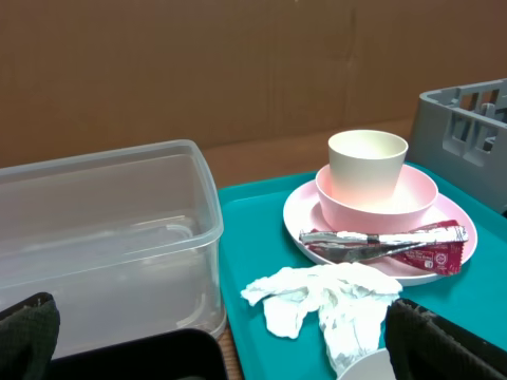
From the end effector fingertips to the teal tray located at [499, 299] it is 29.7cm.
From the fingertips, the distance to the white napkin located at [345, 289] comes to 21.1cm.
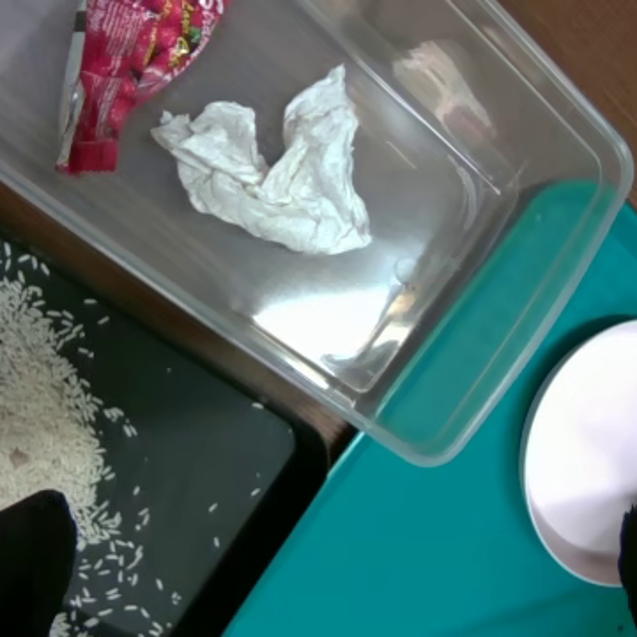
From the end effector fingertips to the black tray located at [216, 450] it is 24.9cm.
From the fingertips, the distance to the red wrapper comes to 26.9cm.
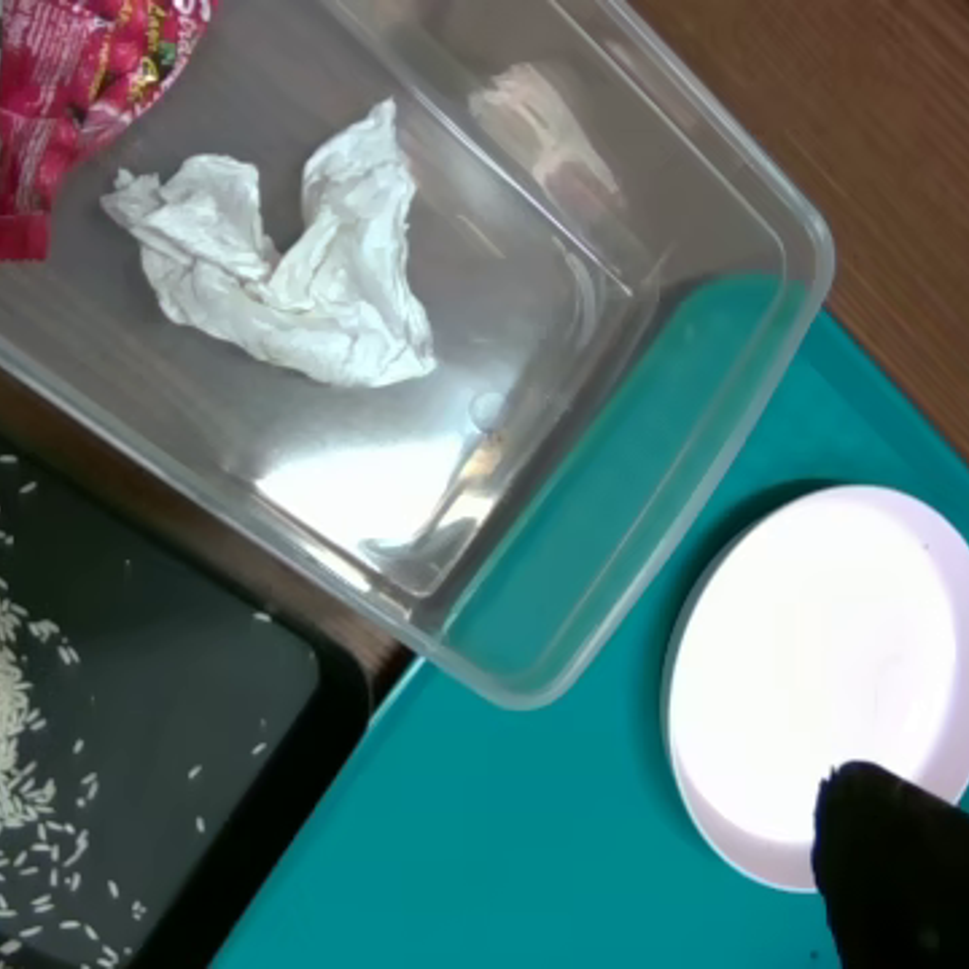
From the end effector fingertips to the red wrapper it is 27.0cm.
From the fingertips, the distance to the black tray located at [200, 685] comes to 24.9cm.
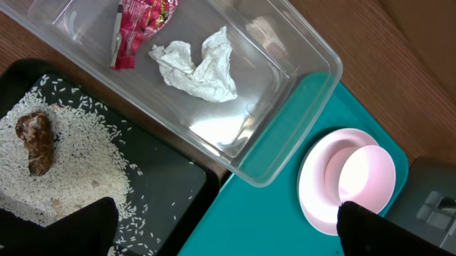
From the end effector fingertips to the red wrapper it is 27.0cm.
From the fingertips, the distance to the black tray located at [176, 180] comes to 24.9cm.
